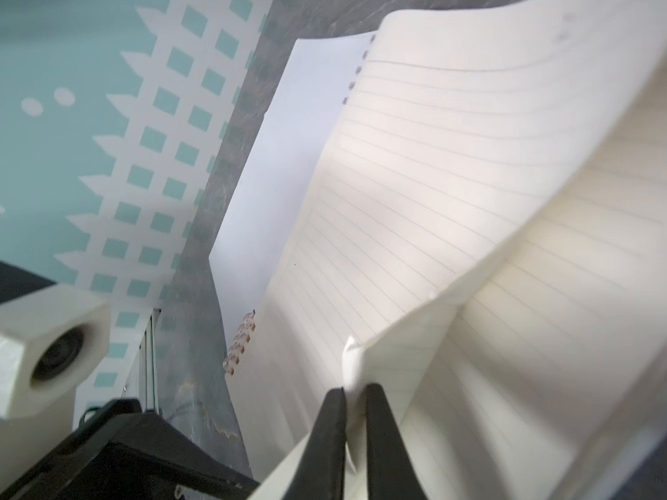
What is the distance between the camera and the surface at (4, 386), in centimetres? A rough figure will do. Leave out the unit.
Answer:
10
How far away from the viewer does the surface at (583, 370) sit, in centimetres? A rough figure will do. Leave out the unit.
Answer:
8
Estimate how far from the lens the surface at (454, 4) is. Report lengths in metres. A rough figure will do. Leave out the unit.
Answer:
0.15
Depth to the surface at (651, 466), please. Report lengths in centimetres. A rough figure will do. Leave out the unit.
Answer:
7
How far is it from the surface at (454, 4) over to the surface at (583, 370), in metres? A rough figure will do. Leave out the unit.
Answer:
0.17
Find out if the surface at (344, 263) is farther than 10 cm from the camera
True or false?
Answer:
true
